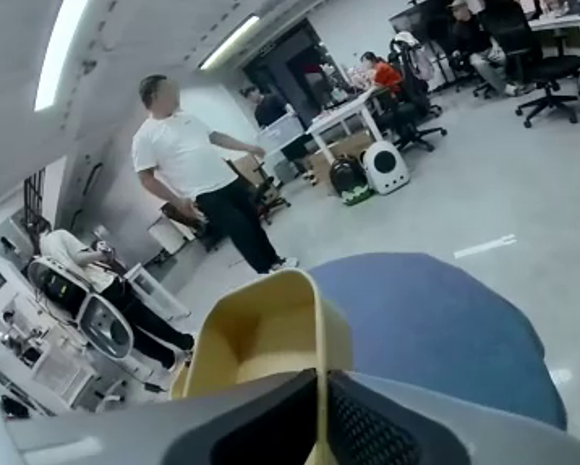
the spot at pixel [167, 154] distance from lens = 146 cm
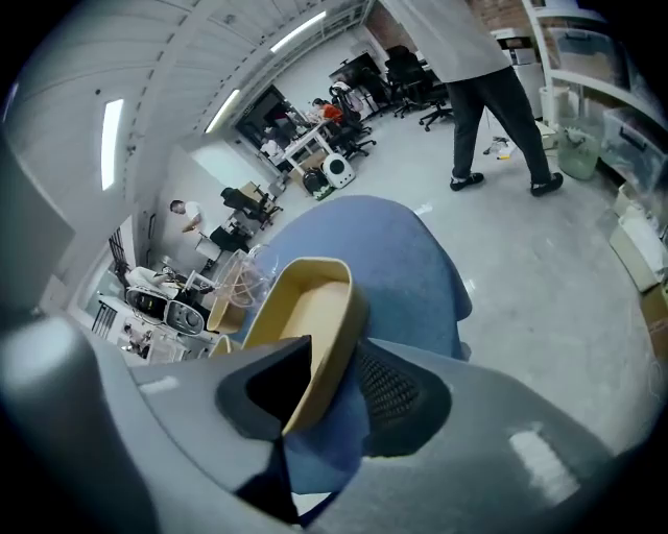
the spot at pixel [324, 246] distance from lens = 26 cm
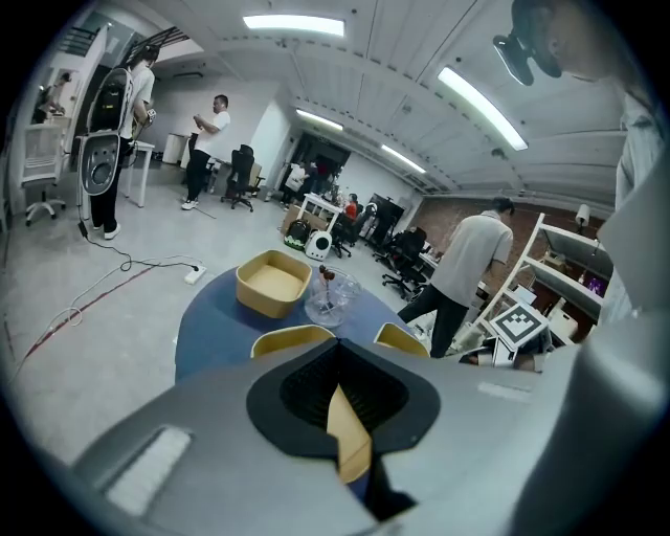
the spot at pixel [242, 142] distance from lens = 251 cm
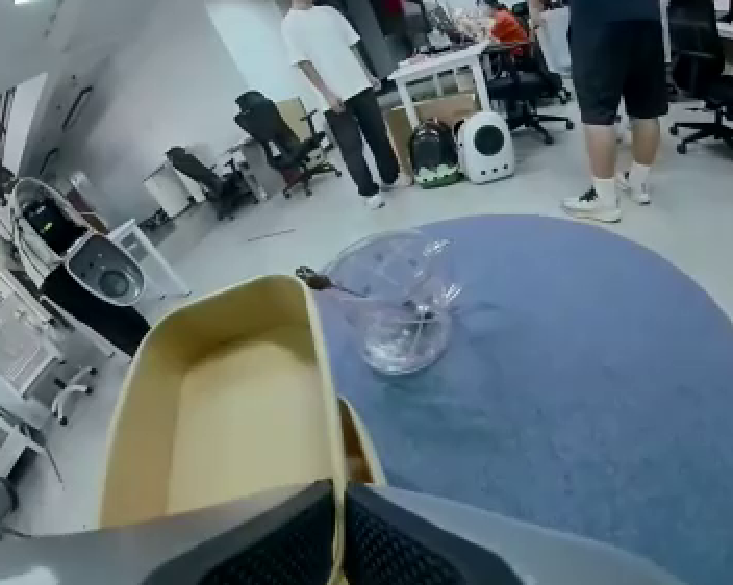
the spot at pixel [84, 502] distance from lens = 101 cm
